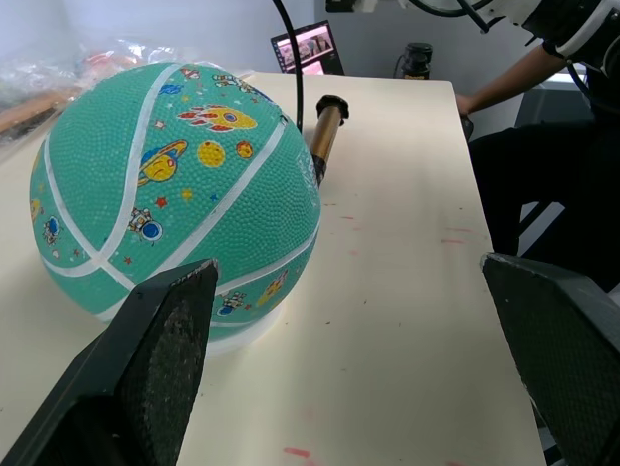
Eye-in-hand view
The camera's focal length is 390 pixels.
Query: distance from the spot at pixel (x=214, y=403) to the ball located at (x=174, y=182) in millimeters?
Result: Around 134 millimetres.
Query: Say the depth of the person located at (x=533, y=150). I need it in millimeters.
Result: Around 850 millimetres.
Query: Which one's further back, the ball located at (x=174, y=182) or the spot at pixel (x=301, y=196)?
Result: The spot at pixel (x=301, y=196).
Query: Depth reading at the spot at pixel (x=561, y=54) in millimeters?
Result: Around 362 millimetres.
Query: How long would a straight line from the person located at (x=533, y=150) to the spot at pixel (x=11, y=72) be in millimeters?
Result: Around 996 millimetres.
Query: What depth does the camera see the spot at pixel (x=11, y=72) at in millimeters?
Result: Around 618 millimetres.
